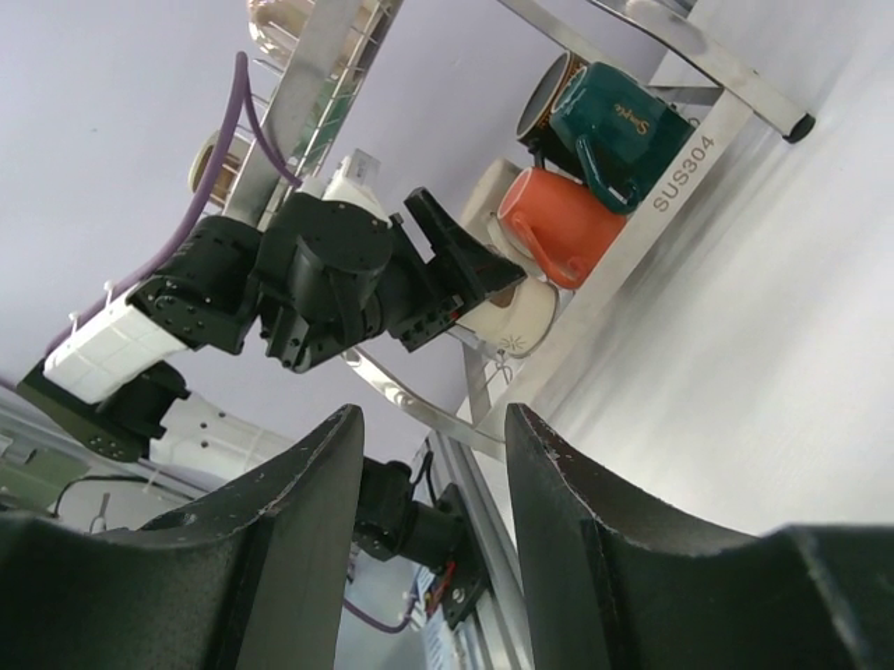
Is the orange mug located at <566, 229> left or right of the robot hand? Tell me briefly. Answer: Pretty sure it's right.
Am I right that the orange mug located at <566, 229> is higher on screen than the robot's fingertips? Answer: Yes.
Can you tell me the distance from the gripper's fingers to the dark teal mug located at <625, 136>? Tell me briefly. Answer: Around 0.395m, I'd say.
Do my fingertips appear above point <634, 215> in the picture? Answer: No.
